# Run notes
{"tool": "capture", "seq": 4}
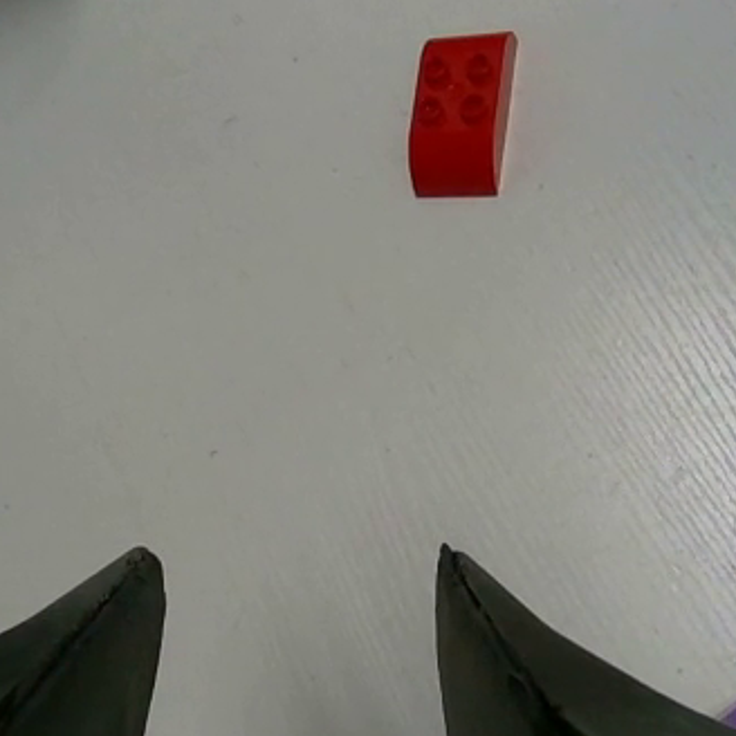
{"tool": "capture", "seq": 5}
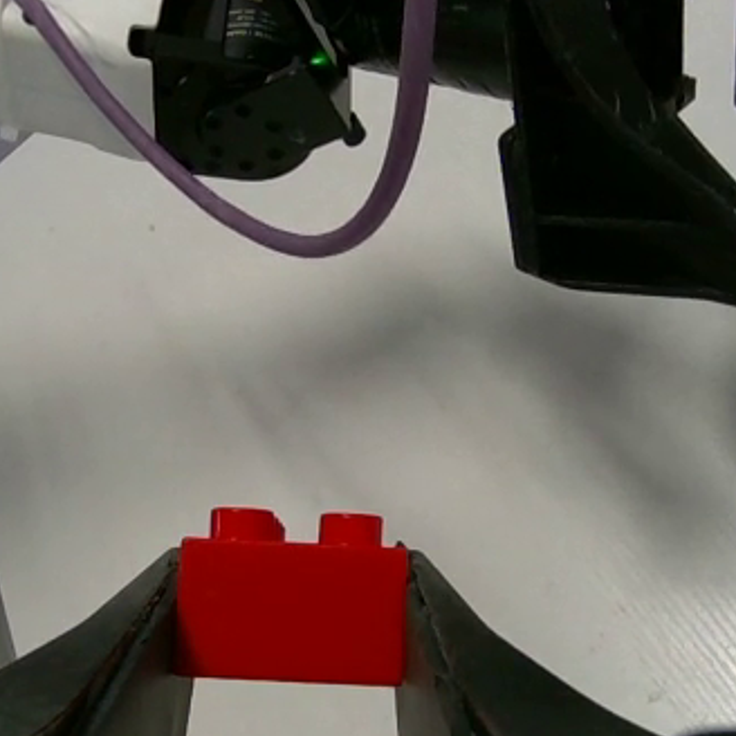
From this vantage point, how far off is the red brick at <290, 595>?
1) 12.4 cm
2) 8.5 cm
1
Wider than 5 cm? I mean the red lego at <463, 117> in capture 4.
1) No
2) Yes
1
